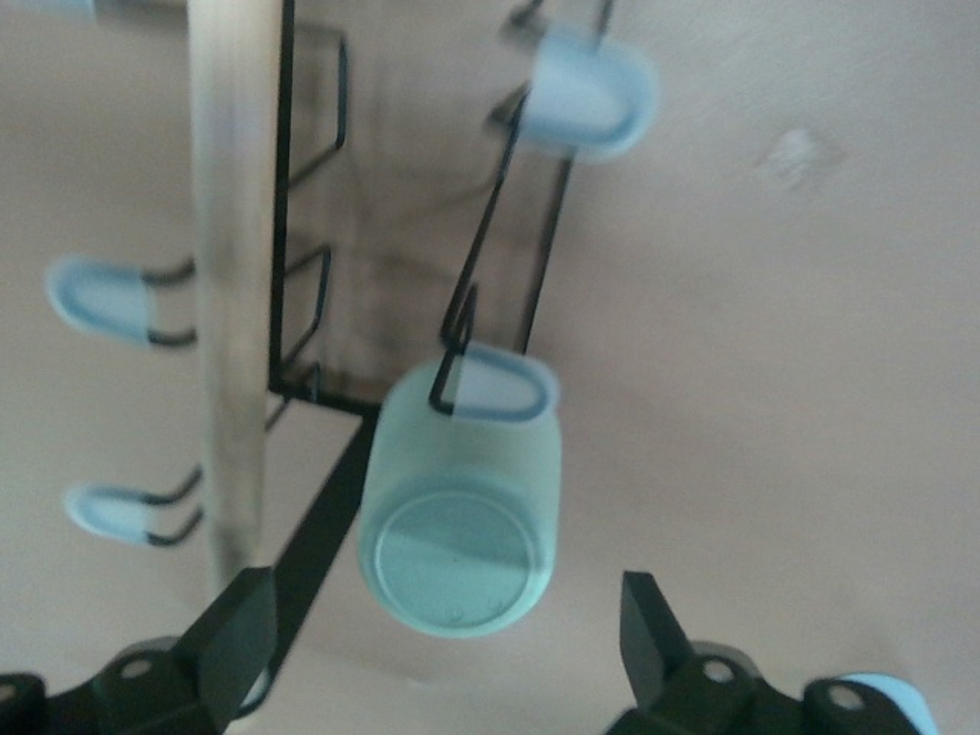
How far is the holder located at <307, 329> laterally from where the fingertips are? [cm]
8.6 centimetres to the left
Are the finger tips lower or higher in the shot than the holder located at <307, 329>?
lower
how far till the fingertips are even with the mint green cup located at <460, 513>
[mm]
16 millimetres
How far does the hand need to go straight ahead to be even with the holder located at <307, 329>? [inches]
6.2 inches
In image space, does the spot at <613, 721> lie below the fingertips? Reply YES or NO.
YES
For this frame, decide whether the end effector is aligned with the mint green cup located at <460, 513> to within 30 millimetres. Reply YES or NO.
YES
